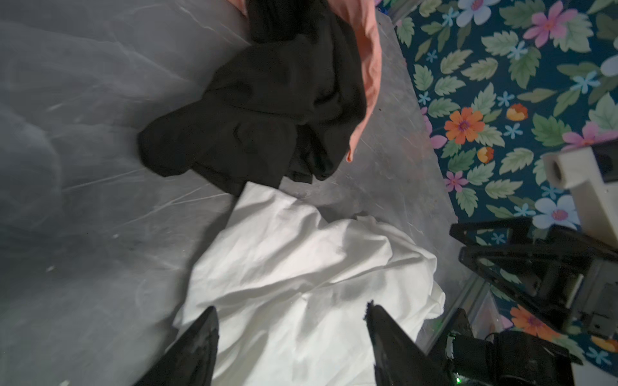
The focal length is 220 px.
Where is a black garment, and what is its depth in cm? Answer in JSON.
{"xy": [277, 113], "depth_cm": 19.4}
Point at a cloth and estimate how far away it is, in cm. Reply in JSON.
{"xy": [290, 274], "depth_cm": 21.8}
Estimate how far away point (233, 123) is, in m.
0.202
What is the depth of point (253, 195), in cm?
23.1
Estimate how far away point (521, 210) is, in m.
0.532
